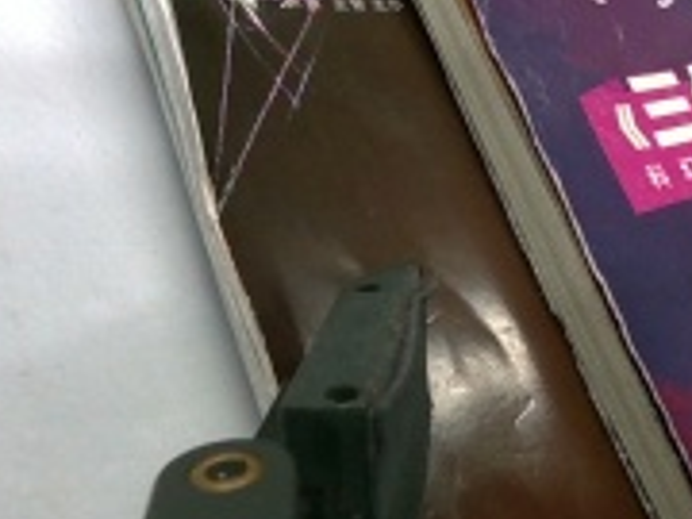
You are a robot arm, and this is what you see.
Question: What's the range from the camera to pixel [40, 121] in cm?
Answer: 12.8 centimetres

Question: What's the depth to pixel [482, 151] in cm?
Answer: 13.9 centimetres

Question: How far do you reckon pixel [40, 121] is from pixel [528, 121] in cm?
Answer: 7.1 centimetres

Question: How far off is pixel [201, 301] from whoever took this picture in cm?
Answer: 12.0 centimetres

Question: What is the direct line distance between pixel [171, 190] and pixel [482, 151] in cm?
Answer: 5.0 centimetres

